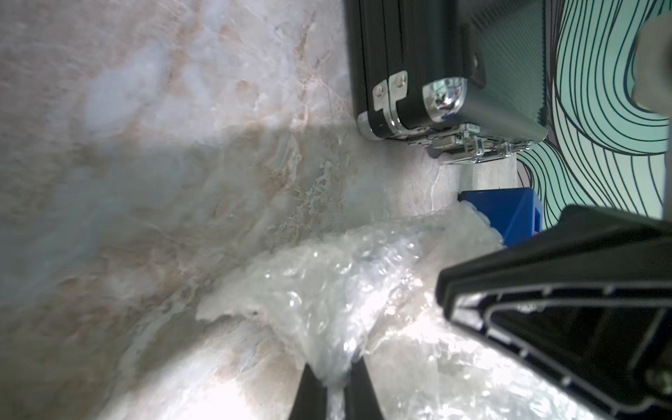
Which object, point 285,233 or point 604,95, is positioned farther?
point 604,95

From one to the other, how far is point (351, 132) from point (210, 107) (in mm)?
85

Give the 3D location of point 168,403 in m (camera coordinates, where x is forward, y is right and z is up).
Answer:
(0.091, -0.063, -0.069)

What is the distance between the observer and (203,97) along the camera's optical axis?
0.101 m

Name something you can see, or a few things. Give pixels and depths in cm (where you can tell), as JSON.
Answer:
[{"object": "black case", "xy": [436, 73], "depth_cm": 11.4}, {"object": "blue tape dispenser", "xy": [516, 215], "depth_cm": 22.6}, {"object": "wrap", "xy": [328, 291]}]

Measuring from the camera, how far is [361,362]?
0.265 feet

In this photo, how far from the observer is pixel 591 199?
1.483 feet

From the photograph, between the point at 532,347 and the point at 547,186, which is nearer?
the point at 532,347

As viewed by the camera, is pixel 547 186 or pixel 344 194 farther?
pixel 547 186

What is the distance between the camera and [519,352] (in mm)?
96

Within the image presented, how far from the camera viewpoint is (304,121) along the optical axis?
0.134 m

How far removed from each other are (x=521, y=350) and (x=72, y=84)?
187 mm

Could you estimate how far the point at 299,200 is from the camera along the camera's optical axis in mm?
131

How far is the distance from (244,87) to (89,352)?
0.112 metres

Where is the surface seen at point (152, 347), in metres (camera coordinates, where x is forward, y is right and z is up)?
(0.088, -0.068, -0.047)

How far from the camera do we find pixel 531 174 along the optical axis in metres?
0.506

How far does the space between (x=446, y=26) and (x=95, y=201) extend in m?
0.161

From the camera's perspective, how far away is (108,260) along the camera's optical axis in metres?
0.081
